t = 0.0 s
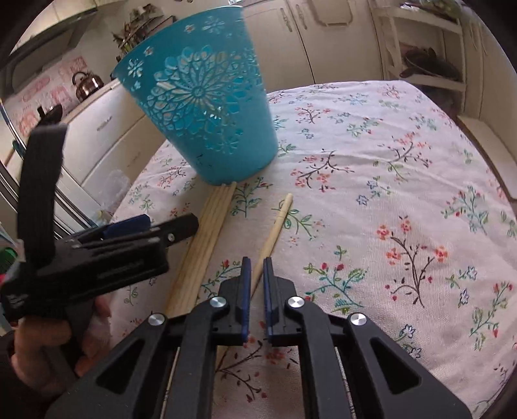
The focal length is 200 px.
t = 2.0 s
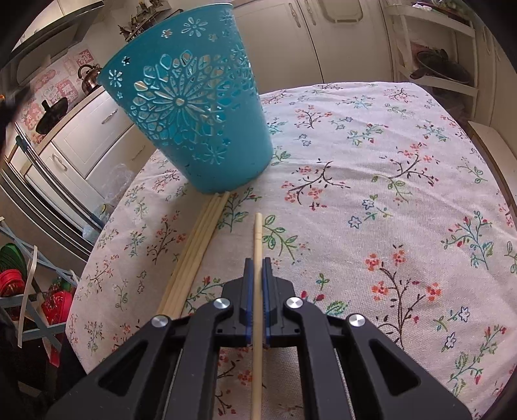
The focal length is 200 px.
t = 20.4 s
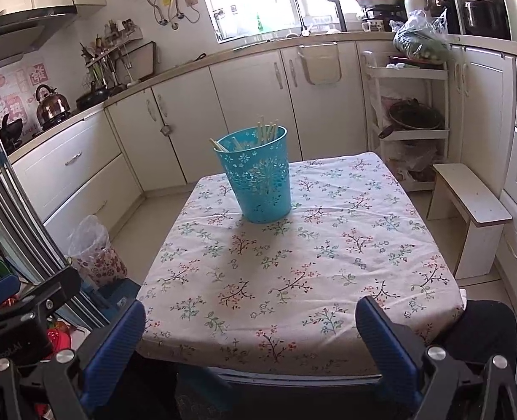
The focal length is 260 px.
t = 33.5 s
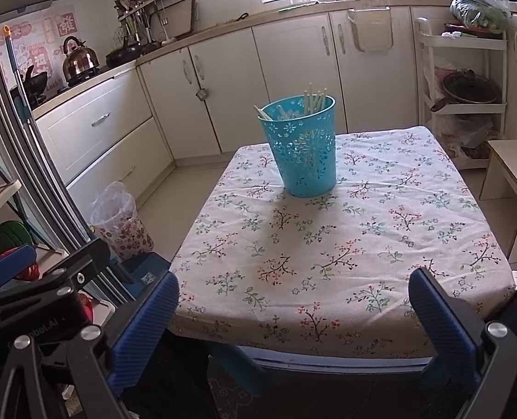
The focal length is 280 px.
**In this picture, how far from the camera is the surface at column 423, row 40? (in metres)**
0.808

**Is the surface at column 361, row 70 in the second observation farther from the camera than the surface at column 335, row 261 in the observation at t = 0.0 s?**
Yep.

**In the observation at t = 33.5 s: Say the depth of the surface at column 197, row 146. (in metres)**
1.688

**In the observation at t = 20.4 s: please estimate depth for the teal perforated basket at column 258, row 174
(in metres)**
0.435

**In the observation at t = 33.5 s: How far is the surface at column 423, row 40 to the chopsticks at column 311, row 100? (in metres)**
0.765

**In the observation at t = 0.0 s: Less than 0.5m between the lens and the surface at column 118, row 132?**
Nope.

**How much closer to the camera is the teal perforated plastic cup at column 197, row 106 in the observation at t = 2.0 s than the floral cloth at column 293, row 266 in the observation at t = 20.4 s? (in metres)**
0.271

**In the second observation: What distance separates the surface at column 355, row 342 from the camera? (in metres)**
0.052

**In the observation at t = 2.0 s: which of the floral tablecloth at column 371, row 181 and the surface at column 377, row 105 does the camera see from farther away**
surface at column 377, row 105

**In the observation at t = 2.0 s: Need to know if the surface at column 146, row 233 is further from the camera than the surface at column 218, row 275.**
Yep.

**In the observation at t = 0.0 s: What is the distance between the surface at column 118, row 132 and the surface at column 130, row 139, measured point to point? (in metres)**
0.106

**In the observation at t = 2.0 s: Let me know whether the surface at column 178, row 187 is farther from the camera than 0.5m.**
Nope.

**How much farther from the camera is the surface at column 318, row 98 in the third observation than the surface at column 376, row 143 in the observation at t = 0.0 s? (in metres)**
1.033

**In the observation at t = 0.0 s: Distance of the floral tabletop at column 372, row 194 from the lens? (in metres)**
0.134

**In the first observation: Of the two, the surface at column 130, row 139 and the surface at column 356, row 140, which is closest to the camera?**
surface at column 356, row 140

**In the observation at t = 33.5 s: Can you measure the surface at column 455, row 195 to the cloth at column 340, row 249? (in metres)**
0.223

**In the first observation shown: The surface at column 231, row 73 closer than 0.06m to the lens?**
Nope.

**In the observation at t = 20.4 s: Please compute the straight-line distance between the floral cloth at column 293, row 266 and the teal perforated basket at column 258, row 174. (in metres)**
0.163

